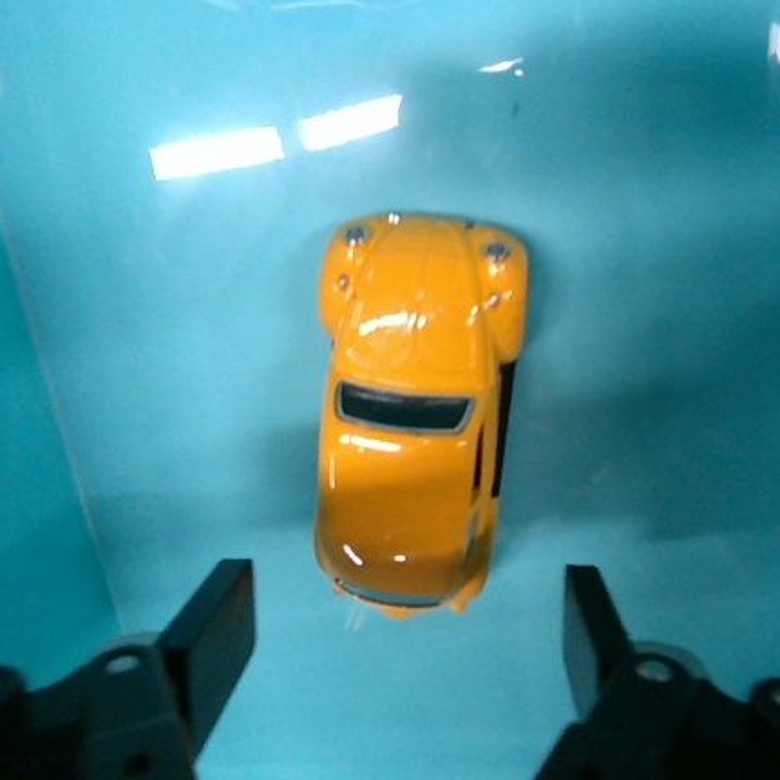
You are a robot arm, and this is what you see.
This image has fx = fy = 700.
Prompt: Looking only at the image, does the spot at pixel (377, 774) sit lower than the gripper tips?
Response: yes

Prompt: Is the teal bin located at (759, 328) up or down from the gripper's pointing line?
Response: up

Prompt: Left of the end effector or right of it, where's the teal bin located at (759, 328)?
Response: right

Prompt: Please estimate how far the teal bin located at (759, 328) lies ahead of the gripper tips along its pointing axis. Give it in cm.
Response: 1.4

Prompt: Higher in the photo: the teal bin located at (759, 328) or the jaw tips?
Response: the teal bin located at (759, 328)

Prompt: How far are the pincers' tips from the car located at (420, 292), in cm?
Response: 7.7

